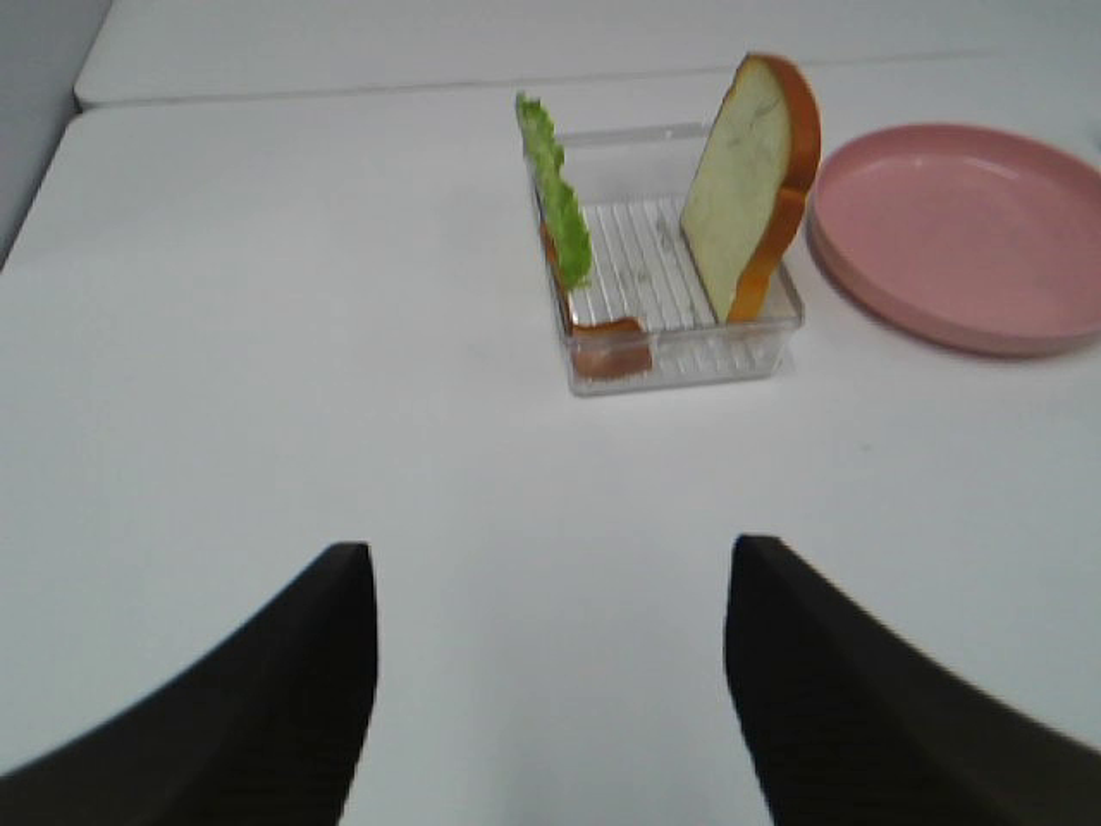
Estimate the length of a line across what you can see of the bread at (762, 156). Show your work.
Physical size ≈ 14.3 cm
Edges: (710, 303), (794, 66)
Size in the image = sqrt((794 - 710)^2 + (303 - 66)^2) = 251 px
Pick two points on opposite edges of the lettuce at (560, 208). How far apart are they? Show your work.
Physical size ≈ 11.7 cm
Edges: (531, 99), (582, 285)
Size in the image = sqrt((582 - 531)^2 + (285 - 99)^2) = 193 px
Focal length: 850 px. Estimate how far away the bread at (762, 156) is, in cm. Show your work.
Depth = focal length * physical size / size in the image = 850 * 14.3 / 251 = 48.4 cm
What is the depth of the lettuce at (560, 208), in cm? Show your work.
Depth = focal length * physical size / size in the image = 850 * 11.7 / 193 = 51.5 cm
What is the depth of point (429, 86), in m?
0.703
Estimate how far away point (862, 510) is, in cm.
43.5
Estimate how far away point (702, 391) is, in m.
0.486
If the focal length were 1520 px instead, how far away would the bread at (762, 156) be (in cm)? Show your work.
Depth = focal length * physical size / size in the image = 1520 * 14.3 / 251 = 86.6 cm
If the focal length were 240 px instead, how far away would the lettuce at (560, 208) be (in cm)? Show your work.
Depth = focal length * physical size / size in the image = 240 * 11.7 / 193 = 14.5 cm
